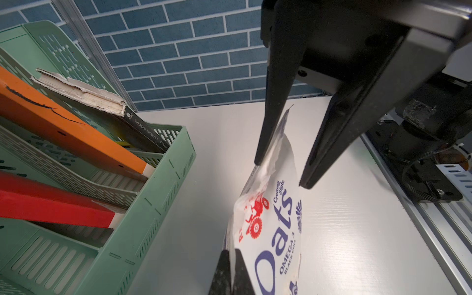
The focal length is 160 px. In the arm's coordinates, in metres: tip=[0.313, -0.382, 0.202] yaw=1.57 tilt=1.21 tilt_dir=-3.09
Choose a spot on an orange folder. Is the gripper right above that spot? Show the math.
Orange folder: at (64, 126)
Going straight down, the gripper lands at: (230, 251)
Gap right in the image ≈ -0.170 m
Gap up in the image ≈ 0.111 m
Image right, in the arm's axes = (cos(yaw), sin(yaw)) = (cos(1.57), sin(1.57)) = (0.001, 1.000)
Image up, in the arm's axes = (-sin(yaw), cos(yaw)) = (-1.000, 0.001)
Move = gap right · image right + gap up · image up = -0.170 · (0.001, 1.000) + 0.111 · (-1.000, 0.001) = (-0.111, -0.170) m
Target = tip + move = (0.313, -0.382) + (-0.111, -0.170) = (0.202, -0.552) m
Distance to move = √((-0.111)² + (-0.170)²) = 0.203 m
Lined up (within 0.02 m)? 0.203 ≥ 0.02, so no
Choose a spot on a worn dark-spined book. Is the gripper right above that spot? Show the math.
Worn dark-spined book: at (99, 103)
Going straight down, the gripper lands at: (230, 251)
Gap right in the image ≈ -0.170 m
Gap up in the image ≈ 0.166 m
Image right, in the arm's axes = (cos(yaw), sin(yaw)) = (cos(1.57), sin(1.57)) = (0.001, 1.000)
Image up, in the arm's axes = (-sin(yaw), cos(yaw)) = (-1.000, 0.001)
Move = gap right · image right + gap up · image up = -0.170 · (0.001, 1.000) + 0.166 · (-1.000, 0.001) = (-0.166, -0.170) m
Target = tip + move = (0.313, -0.382) + (-0.166, -0.170) = (0.147, -0.552) m
Distance to move = √((-0.166)² + (-0.170)²) = 0.238 m
Lined up (within 0.02 m)? 0.238 ≥ 0.02, so no
